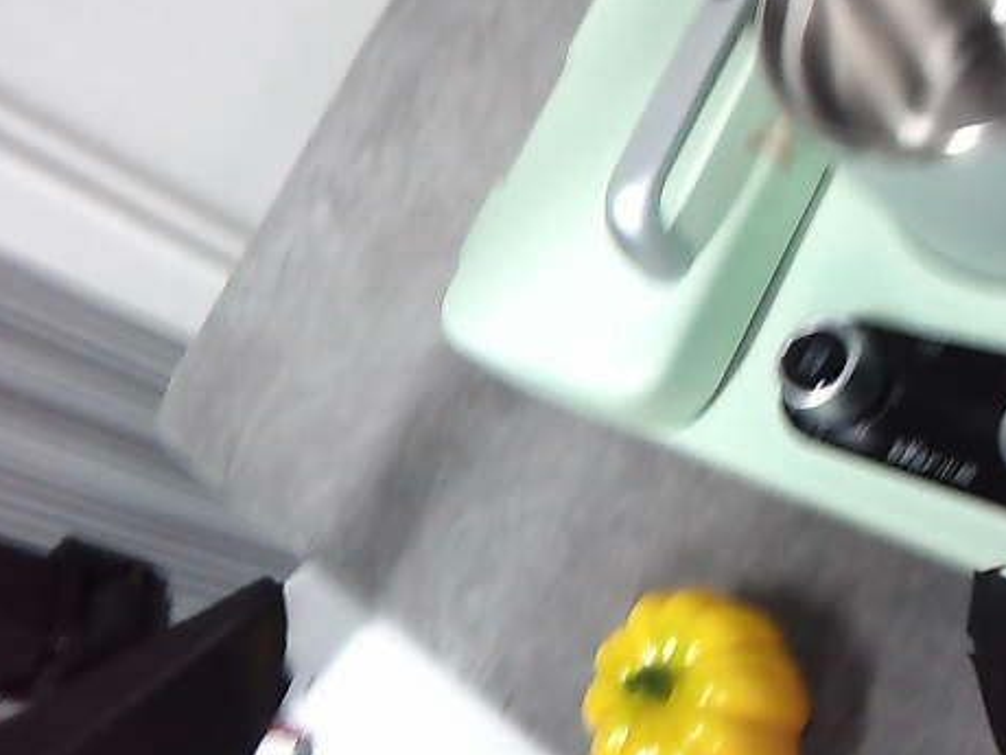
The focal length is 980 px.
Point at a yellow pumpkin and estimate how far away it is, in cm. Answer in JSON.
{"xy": [698, 707], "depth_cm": 33.8}
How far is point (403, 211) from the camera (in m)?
0.730
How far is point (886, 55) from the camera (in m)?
0.335
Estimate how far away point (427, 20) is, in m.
0.843
